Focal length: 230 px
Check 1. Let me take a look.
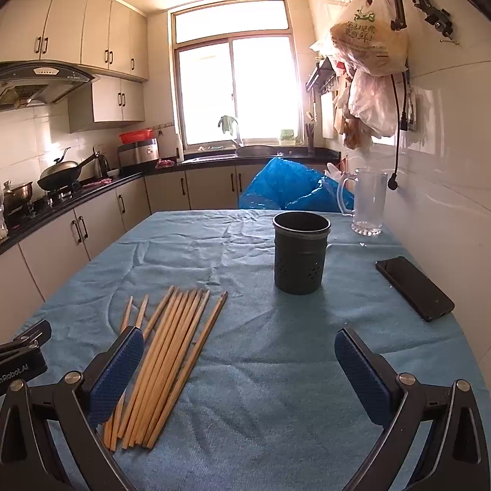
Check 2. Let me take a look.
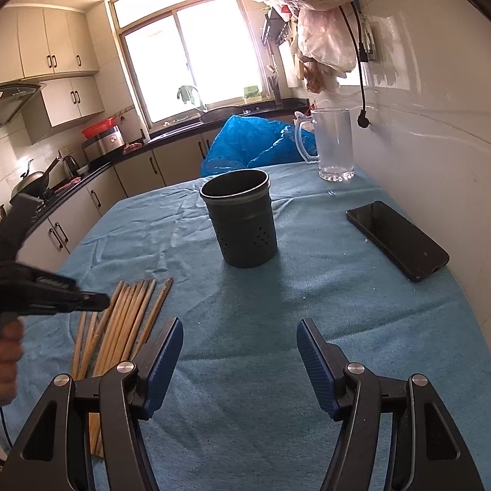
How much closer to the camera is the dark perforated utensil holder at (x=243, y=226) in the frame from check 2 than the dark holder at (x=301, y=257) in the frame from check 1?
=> 4.5 cm
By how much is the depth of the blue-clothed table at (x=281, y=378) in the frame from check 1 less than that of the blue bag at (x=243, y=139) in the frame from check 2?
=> 54.5 cm
